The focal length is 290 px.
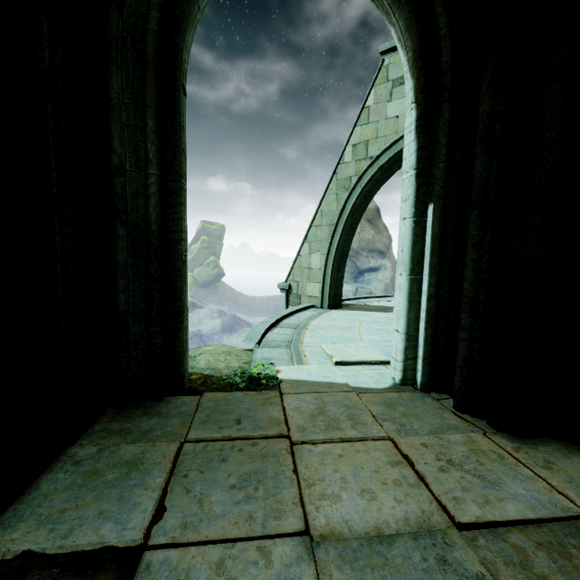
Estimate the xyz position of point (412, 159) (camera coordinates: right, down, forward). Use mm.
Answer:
(1318, -1396, 3113)

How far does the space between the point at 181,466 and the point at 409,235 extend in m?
2.97

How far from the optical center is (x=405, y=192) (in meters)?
3.25

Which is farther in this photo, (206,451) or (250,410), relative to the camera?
(250,410)

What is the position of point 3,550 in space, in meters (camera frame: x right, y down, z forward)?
(-1.31, 1.19, 1.33)

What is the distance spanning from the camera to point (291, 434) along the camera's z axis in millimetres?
2309

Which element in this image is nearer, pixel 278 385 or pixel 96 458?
pixel 96 458

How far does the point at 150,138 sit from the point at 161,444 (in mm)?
2503

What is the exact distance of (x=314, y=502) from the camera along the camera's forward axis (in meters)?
1.69

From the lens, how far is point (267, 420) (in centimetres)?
247

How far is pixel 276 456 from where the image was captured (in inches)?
80.7

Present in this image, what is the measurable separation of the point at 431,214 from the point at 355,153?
17.4 feet

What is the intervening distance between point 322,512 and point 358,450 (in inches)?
24.8

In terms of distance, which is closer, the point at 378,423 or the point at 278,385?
the point at 378,423

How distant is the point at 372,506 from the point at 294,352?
278 cm

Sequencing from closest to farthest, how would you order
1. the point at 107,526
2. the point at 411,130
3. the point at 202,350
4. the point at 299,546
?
the point at 299,546 < the point at 107,526 < the point at 411,130 < the point at 202,350

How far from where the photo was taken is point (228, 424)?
2389 mm

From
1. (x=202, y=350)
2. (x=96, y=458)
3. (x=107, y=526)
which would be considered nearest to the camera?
(x=107, y=526)

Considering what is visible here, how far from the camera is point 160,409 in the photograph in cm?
268

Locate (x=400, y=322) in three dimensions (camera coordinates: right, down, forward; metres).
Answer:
(1.27, 0.37, 3.34)

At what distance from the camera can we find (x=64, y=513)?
1.53 m

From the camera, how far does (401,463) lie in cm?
204

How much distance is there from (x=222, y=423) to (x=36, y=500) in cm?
116
